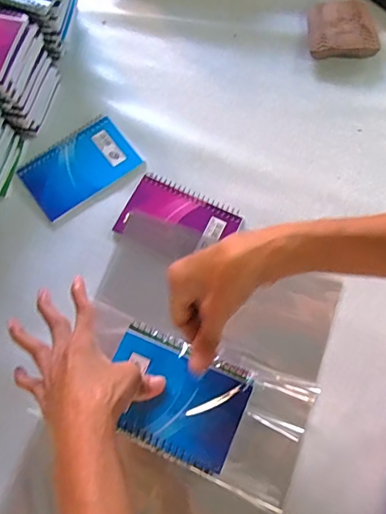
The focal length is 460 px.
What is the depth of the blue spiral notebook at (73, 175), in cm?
56.1
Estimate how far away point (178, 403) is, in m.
0.422
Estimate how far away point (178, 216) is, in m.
0.532
